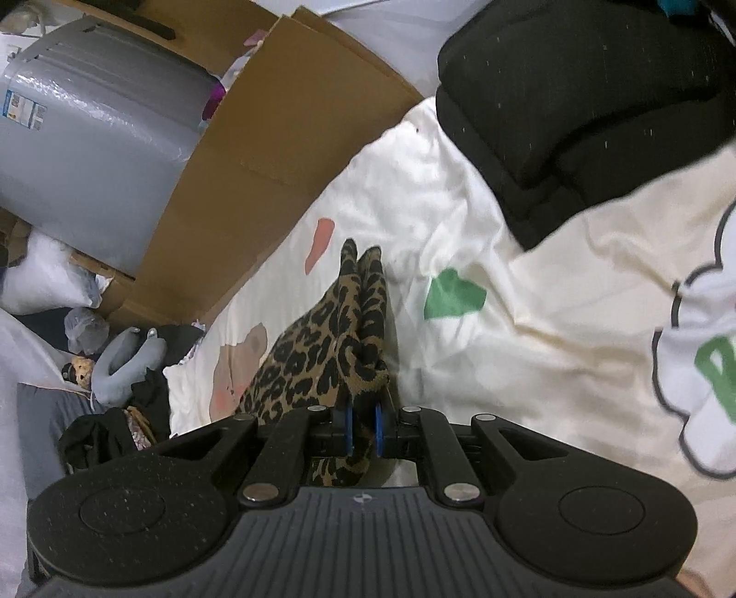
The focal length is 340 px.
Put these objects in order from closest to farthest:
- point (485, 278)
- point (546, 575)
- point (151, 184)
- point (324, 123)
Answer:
1. point (546, 575)
2. point (485, 278)
3. point (324, 123)
4. point (151, 184)

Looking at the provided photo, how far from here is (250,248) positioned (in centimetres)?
62.6

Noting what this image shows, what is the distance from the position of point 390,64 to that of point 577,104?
0.286m

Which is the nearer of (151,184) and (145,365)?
(151,184)

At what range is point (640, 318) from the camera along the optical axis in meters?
0.127

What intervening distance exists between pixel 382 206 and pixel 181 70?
0.643 m

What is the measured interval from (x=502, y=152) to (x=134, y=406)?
868mm

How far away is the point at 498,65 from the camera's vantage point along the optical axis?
0.207 meters

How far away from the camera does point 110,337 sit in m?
0.826

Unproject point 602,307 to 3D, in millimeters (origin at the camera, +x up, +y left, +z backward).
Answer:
(4, -121, -147)

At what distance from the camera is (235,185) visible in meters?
0.486

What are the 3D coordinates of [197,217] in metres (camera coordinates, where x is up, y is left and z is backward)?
(0.175, 0.304, -0.544)

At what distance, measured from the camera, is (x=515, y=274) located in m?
0.192

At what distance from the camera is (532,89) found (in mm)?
174

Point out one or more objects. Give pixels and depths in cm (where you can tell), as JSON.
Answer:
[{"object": "grey case", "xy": [91, 138]}, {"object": "brown cardboard sheet", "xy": [275, 138], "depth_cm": 41.5}]

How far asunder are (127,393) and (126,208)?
17.26 inches

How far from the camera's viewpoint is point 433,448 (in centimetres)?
7.5

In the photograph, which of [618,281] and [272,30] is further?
[272,30]
